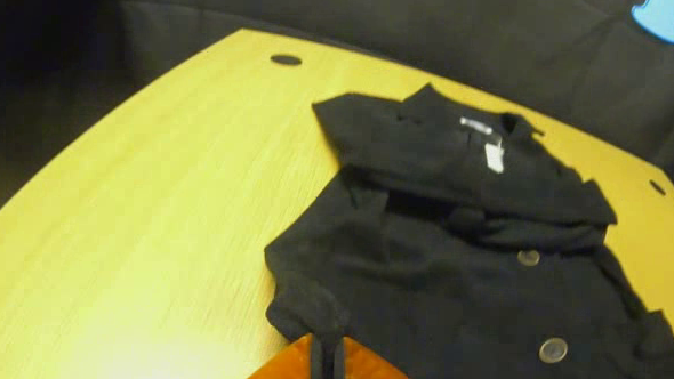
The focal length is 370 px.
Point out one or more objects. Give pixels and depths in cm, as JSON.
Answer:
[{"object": "black garment", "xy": [472, 280], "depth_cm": 25.8}, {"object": "desk", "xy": [152, 234], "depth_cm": 24.0}]

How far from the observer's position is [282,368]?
4.41 inches

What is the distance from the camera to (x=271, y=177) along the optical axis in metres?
0.32

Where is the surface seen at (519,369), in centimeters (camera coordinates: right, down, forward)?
(12.8, 14.2, 20.1)

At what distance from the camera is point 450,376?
0.19 metres

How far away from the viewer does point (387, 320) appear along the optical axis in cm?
22.3

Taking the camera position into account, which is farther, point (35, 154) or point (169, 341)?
point (35, 154)

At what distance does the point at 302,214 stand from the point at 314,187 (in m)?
0.05

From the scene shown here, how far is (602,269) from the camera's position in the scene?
0.29 m

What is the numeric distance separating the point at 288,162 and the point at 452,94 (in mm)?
424

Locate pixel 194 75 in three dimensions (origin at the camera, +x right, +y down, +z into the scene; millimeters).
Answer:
(-202, -184, 465)

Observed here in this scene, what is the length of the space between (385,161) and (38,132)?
2.399 ft

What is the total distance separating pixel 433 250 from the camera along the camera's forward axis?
0.893 ft

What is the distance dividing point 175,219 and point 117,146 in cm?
13.0

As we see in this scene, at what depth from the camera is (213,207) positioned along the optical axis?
27.7 cm

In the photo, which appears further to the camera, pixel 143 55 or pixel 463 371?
pixel 143 55

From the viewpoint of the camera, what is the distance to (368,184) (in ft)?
1.00
